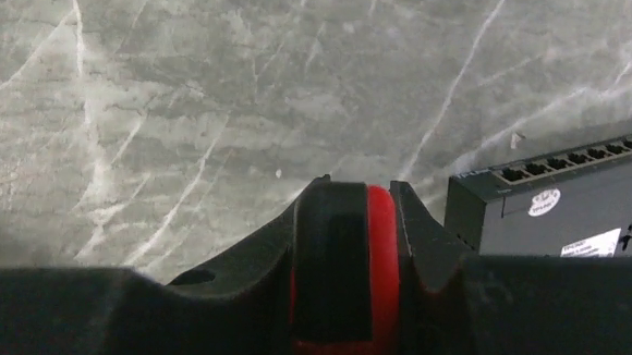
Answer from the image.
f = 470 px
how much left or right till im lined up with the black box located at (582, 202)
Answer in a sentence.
The arm's lateral step to align the jaws with the black box is 10.3 centimeters to the right.
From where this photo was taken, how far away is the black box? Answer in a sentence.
Measured from the camera, the black box is 22.8 centimeters away.
